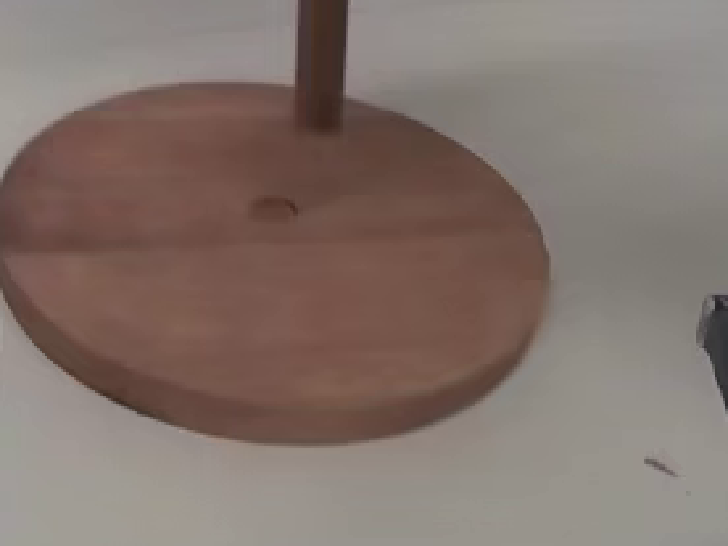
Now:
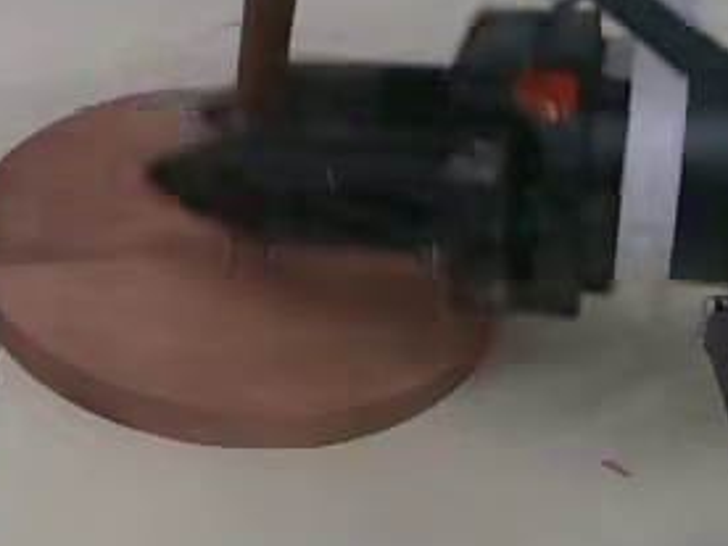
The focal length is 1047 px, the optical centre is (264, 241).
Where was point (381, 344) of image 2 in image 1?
[422, 337]
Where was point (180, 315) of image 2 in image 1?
[211, 306]
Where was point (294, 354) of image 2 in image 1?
[332, 347]
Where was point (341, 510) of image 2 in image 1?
[389, 509]
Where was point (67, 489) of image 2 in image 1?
[98, 488]
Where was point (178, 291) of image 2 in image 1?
[207, 282]
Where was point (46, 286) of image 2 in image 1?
[69, 276]
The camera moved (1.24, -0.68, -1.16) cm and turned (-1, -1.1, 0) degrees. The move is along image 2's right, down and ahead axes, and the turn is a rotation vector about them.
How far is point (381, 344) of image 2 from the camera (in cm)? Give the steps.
Same point in image 1: (422, 337)
Lens distortion: small
With the camera's turn undone = (422, 337) rotated by (1, 1.1, 0) degrees = (442, 319)
Shift in x = 442 - 381 = 61 px
Pixels from centre = 442 - 264 = 178 px
Depth = (focal length * move right - pixels from centre * move ahead) / shift = (1047 * 1.24 - 178 * (-1.16)) / 61 = (1298.28 - (-206.48)) / 61 = 1504.76 / 61 = 24.7 cm
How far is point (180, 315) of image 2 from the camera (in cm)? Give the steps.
Same point in image 1: (211, 306)
Lens distortion: small
With the camera's turn undone = (211, 306) rotated by (1, 1.1, 0) degrees = (231, 288)
Shift in x = 231 - 180 = 51 px
Pixels from centre = 231 - 264 = -33 px
Depth = (focal length * move right - pixels from centre * move ahead) / shift = (1047 * 1.24 - (-33) * (-1.16)) / 51 = (1298.28 - 38.28) / 51 = 1260 / 51 = 24.7 cm
